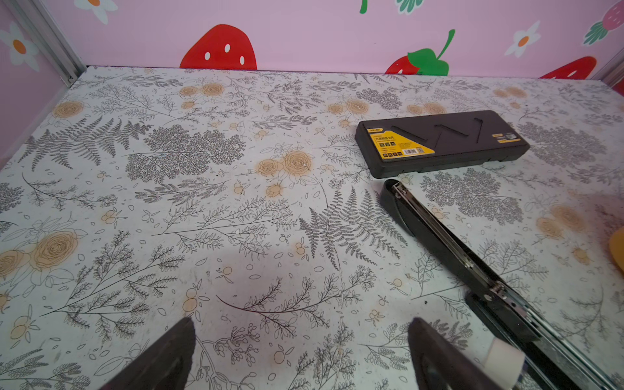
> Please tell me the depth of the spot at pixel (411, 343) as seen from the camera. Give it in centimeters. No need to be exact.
9
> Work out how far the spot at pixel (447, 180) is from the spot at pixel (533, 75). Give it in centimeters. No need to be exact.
49
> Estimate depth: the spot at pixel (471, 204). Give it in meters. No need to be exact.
0.29
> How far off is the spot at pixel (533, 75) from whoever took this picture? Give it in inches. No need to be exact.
21
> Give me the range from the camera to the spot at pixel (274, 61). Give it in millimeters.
462
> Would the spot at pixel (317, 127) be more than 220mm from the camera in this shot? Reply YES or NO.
YES
